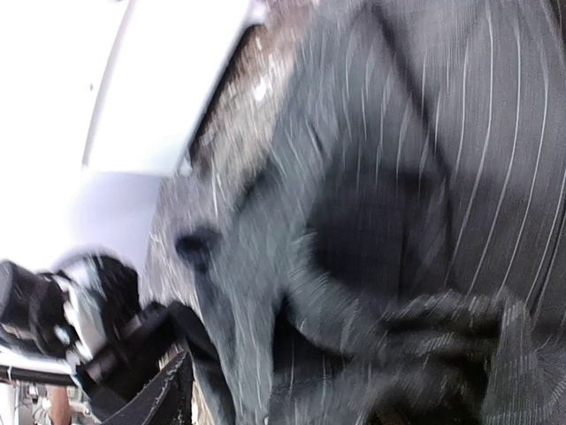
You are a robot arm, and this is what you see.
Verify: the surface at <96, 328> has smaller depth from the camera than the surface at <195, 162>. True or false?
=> True.
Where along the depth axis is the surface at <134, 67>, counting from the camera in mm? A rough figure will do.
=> 309 millimeters.
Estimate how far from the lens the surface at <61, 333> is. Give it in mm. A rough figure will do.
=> 197 millimeters.
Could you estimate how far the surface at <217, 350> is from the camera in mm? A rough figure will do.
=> 208 millimeters.
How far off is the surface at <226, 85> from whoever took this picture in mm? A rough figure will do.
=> 396 millimeters.
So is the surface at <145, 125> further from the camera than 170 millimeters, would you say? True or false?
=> True.
